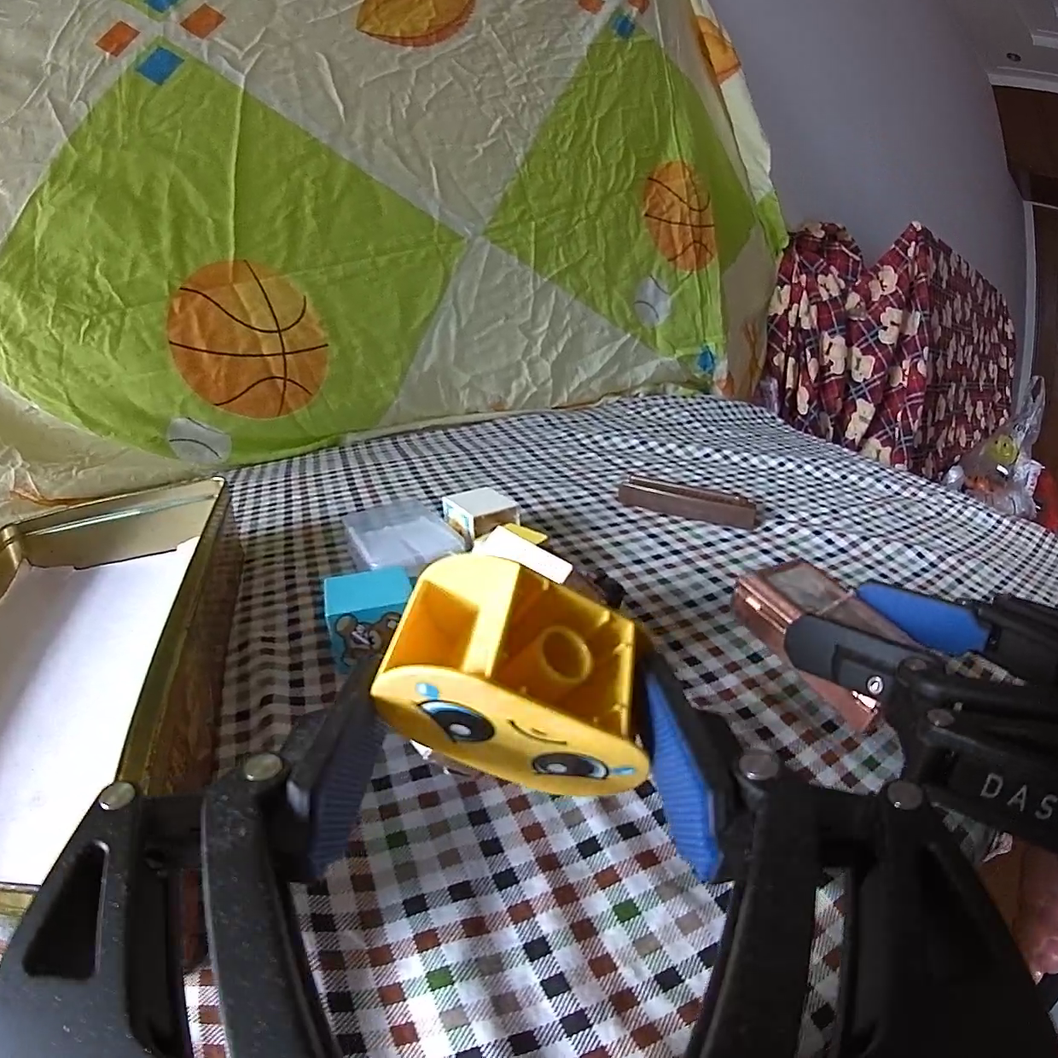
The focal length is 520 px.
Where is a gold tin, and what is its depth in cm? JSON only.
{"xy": [167, 747], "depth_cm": 12.5}
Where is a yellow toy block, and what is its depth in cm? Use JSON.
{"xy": [504, 671], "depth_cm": 9.4}
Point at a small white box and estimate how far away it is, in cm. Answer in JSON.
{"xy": [480, 508], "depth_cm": 29.4}
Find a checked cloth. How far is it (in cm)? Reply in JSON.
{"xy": [494, 921], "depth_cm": 11.3}
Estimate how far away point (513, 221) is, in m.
0.49
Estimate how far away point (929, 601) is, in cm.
14.3
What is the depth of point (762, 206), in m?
0.65
